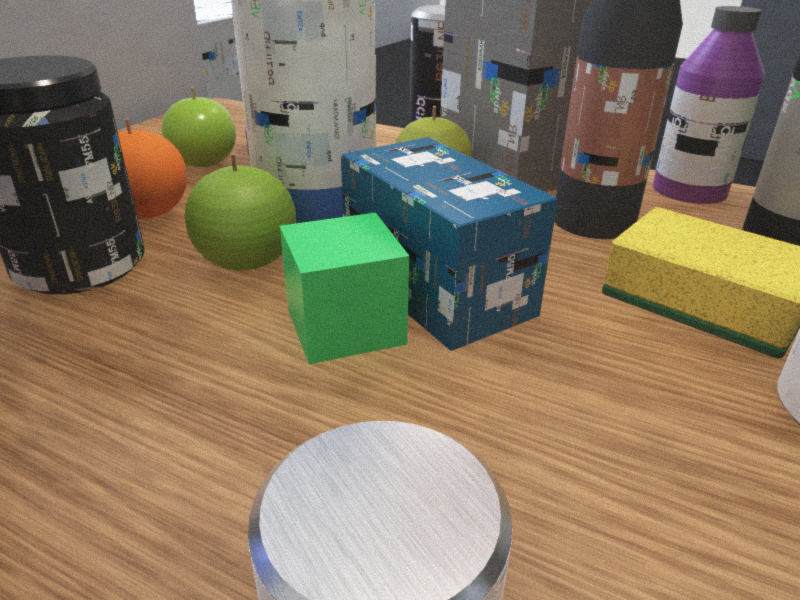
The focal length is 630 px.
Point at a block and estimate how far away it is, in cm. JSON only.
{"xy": [345, 286], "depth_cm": 30.5}
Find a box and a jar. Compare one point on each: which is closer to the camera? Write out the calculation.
Box: pixel (456, 235), depth ≈ 29.7 cm
Jar: pixel (62, 179), depth ≈ 33.8 cm
Compare the depths: 29.7 < 33.8
Closer to the camera: box
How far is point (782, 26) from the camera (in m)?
2.295
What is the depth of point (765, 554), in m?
0.230
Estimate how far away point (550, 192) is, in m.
0.516
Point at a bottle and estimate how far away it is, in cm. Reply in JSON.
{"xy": [711, 110], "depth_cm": 46.3}
